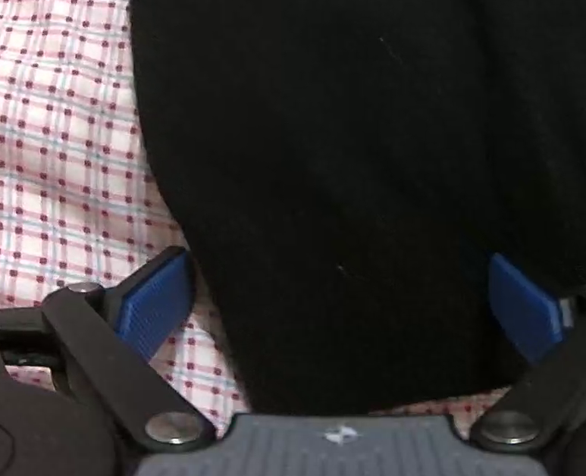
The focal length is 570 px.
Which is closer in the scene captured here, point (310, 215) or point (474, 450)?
point (474, 450)

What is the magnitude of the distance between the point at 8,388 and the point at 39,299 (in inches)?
3.11

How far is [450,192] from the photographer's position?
0.149 metres

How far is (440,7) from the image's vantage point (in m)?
0.164

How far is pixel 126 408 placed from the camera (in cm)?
7.1

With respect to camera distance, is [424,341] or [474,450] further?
[424,341]

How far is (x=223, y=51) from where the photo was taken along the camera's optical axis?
0.154 m

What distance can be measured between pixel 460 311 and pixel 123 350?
8.9 cm

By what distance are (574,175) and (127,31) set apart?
0.139m

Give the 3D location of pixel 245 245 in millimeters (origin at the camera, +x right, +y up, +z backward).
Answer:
(-12, -2, -142)

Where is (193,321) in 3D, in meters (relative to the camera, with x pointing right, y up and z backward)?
(-0.026, -0.023, -0.148)

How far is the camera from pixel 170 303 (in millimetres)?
129

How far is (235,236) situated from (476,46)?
0.304 ft

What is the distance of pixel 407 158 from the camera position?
0.151 meters

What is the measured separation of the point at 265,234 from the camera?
143mm

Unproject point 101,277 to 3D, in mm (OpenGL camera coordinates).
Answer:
(-52, -12, -148)

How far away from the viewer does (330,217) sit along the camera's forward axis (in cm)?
14.5

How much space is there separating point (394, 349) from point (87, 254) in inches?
3.32

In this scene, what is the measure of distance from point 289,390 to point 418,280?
0.043m

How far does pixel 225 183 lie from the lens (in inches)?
5.71
